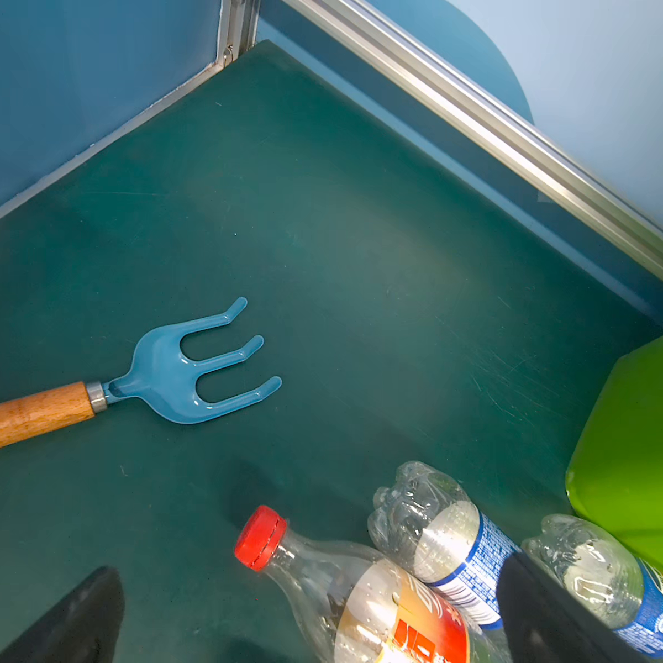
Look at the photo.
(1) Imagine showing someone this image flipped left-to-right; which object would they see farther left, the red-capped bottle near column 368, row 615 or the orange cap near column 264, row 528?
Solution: the red-capped bottle
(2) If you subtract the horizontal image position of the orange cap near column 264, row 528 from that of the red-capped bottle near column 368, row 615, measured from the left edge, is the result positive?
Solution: yes
